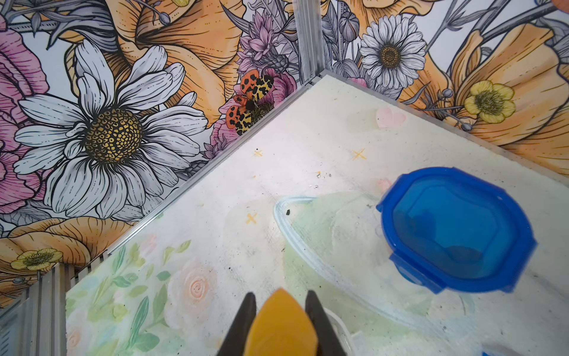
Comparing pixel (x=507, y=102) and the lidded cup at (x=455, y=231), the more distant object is pixel (x=507, y=102).
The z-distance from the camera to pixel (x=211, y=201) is 38.5 cm.
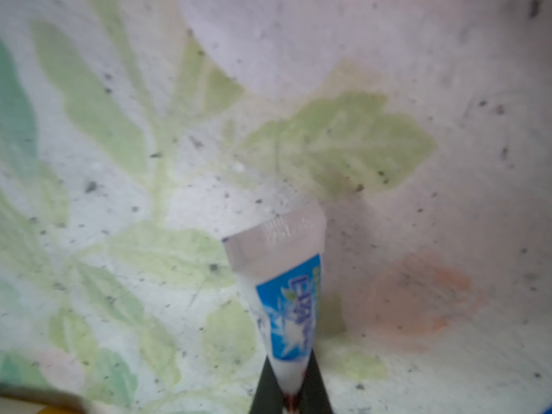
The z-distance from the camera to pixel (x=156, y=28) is 7.1 cm.
